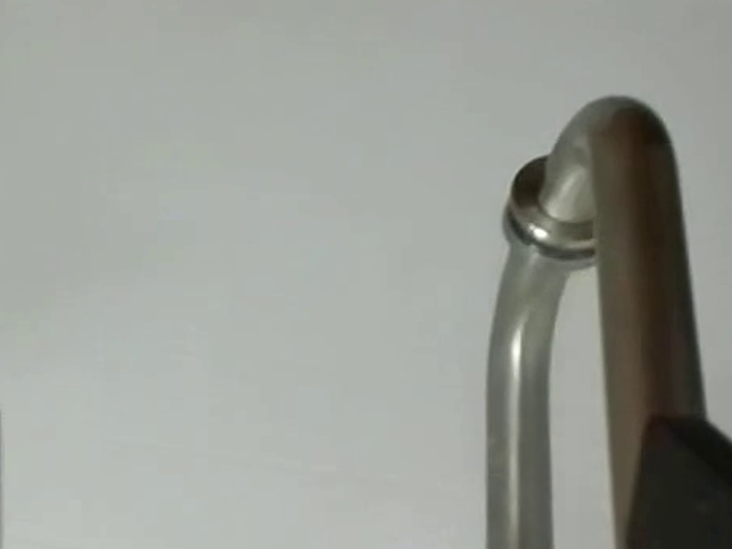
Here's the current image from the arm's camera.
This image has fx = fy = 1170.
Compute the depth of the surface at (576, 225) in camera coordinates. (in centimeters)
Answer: 34.4 centimeters
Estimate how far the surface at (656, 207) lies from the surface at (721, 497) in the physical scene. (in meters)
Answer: 0.142 meters
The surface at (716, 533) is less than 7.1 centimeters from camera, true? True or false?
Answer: false
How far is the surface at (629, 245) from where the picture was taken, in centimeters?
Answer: 27.8 centimeters
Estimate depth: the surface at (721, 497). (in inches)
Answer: 5.9 inches
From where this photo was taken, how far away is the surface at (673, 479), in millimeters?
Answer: 161 millimeters
